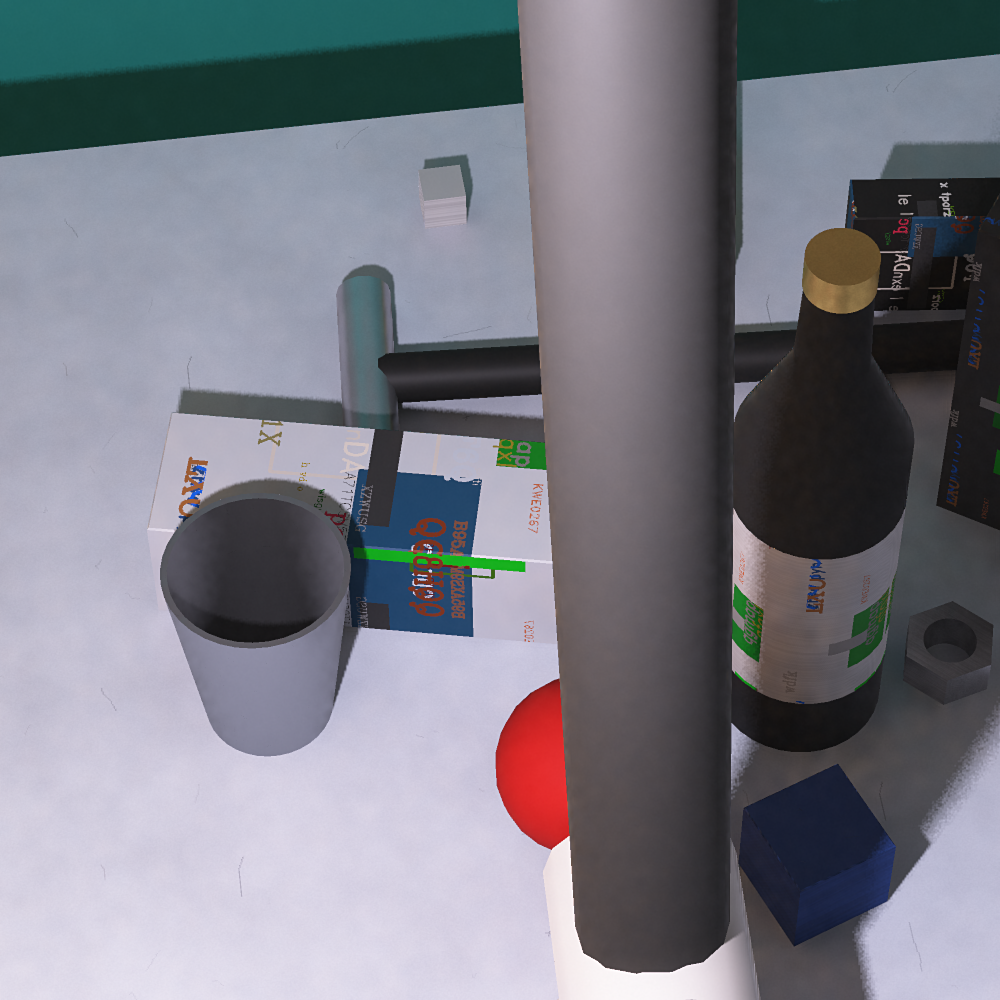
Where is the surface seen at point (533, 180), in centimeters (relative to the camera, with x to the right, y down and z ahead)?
(1.0, -9.2, 101.7)

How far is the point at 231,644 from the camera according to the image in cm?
151.9

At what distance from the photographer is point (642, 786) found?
1.241 metres

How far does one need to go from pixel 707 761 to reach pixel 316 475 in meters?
0.424

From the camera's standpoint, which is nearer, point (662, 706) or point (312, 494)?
point (662, 706)

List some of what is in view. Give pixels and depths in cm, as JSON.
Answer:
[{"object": "box", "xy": [393, 513], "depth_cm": 161.0}, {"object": "nut", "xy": [958, 634], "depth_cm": 163.6}]

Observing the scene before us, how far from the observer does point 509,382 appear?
1715 millimetres

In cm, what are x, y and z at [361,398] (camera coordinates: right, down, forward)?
(-6.7, -4.9, 170.1)

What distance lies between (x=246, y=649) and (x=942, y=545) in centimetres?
35.8

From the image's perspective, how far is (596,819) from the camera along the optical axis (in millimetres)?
1271

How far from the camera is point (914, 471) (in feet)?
5.592

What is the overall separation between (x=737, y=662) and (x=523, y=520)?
0.387ft

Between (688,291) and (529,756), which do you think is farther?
(529,756)

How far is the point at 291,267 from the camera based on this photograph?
1784 mm

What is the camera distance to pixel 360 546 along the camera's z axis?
5.249ft

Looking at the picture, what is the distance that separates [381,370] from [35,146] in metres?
0.522

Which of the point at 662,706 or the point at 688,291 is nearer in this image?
the point at 688,291

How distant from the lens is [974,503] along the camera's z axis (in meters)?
1.676
